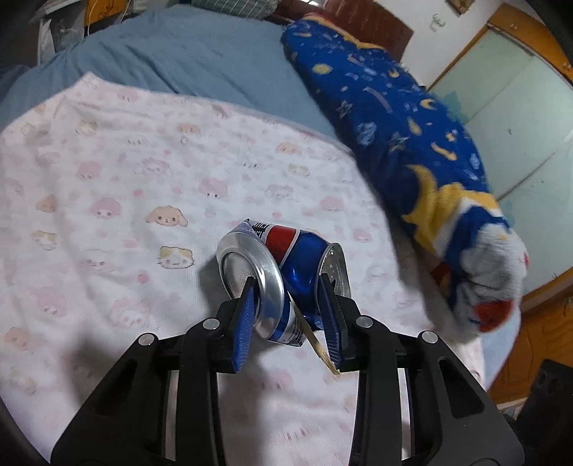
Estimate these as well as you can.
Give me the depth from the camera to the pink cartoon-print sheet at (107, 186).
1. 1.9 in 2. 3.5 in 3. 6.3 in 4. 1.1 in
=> 3
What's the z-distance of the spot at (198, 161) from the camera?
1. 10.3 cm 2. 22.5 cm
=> 2
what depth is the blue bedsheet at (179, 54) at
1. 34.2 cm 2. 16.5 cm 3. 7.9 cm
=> 1
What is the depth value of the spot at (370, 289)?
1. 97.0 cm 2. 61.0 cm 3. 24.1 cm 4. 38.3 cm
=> 3
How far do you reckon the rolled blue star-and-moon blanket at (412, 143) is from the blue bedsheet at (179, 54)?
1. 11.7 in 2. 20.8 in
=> 2
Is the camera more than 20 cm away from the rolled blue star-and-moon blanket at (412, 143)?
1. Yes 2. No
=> 1
